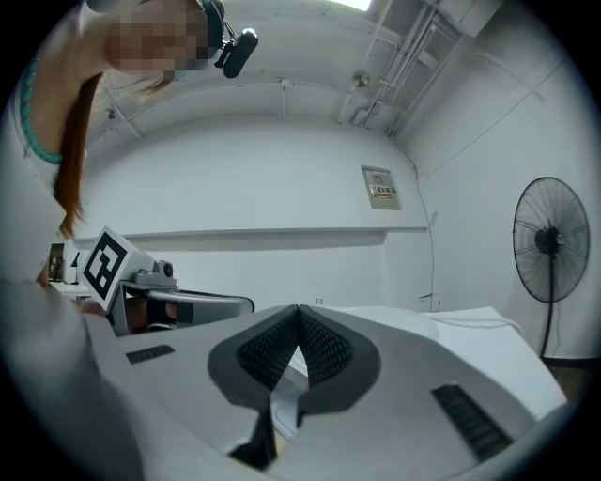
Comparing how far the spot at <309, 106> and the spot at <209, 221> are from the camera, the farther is the spot at <309, 106>.
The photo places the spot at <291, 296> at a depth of 117.4 centimeters.
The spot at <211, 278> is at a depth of 109.8 centimeters.
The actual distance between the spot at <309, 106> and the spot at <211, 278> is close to 227.3 centimeters.
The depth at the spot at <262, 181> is 124.0 centimeters.
